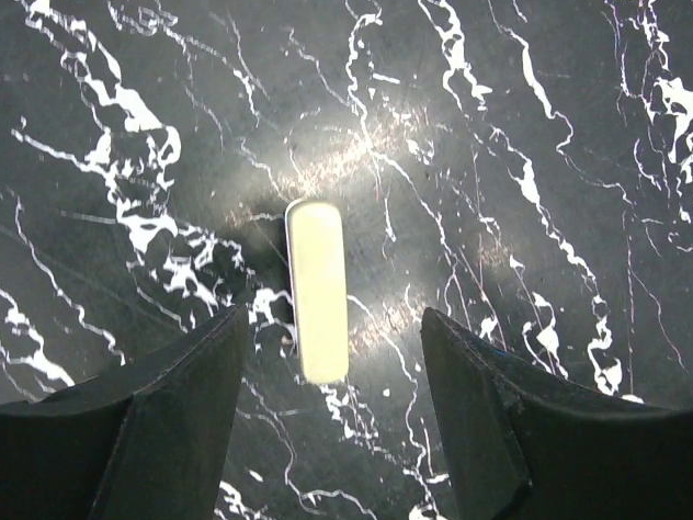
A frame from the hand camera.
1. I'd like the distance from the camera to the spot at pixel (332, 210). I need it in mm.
222 millimeters
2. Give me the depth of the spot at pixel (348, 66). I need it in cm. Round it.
26 centimeters
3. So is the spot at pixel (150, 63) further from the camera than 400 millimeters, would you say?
no
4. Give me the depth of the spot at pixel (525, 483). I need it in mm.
69 millimeters
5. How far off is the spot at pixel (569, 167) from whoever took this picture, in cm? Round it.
29 centimeters
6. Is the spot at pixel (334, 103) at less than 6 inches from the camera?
no
